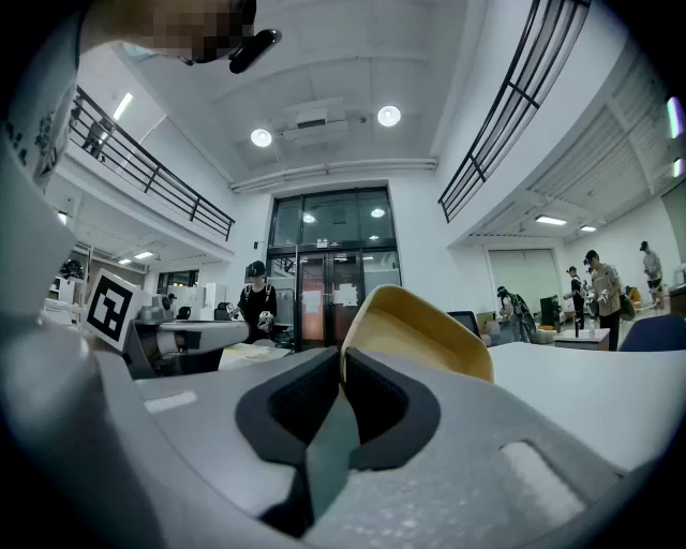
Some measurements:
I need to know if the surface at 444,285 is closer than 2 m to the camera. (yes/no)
no
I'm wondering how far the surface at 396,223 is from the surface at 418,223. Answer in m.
approx. 0.55 m
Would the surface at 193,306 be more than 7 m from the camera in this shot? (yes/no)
no
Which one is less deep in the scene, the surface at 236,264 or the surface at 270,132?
the surface at 270,132
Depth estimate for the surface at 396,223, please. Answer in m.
approx. 3.71 m
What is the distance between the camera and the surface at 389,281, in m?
approx. 3.73 m
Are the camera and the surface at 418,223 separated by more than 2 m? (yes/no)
yes
